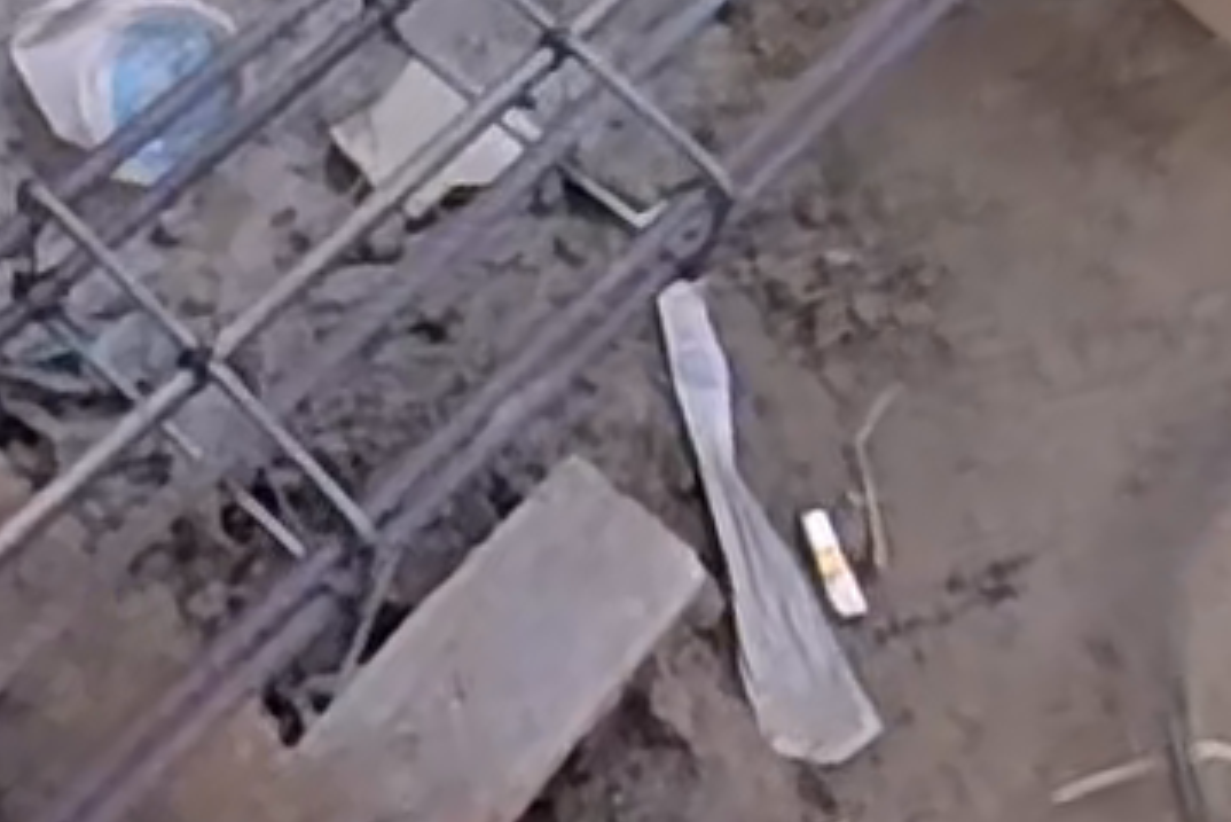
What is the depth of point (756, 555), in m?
0.837
